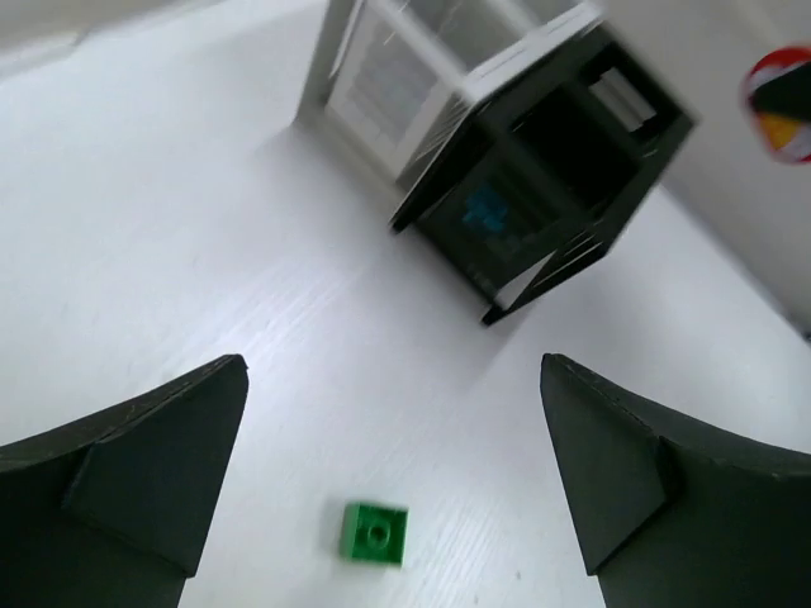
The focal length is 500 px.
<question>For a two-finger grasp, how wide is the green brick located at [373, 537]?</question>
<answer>About 1.4in, judging by the image.</answer>
